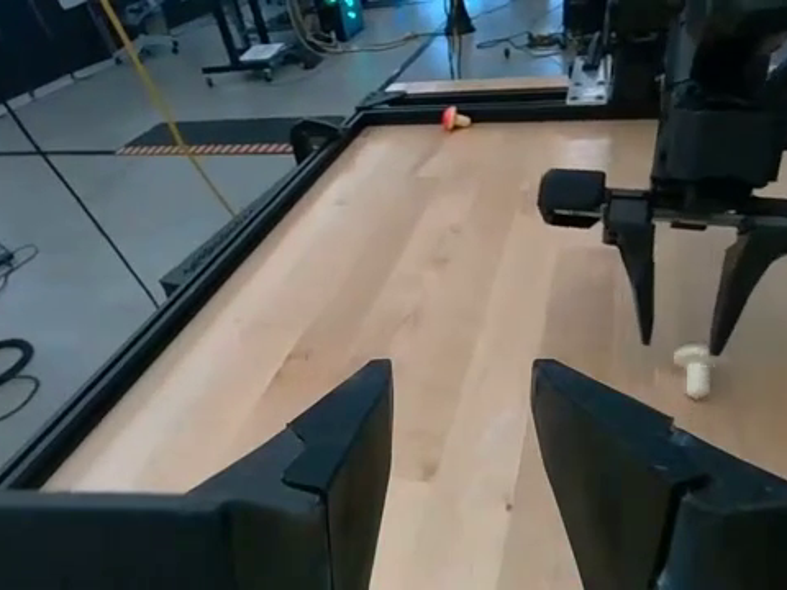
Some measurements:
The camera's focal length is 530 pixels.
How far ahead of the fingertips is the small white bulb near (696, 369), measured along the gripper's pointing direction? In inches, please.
Around 8.2 in.
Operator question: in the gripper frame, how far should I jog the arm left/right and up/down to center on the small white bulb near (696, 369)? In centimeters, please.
Right by 16.8 cm, down by 10.2 cm.
